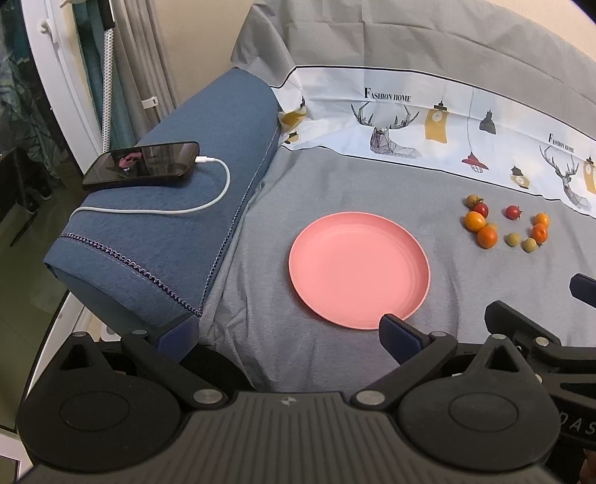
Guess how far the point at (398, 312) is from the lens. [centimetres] Approximately 33.0 centimetres.
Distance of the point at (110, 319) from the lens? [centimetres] Estimated at 27.2 centimetres.
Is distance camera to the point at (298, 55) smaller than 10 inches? No
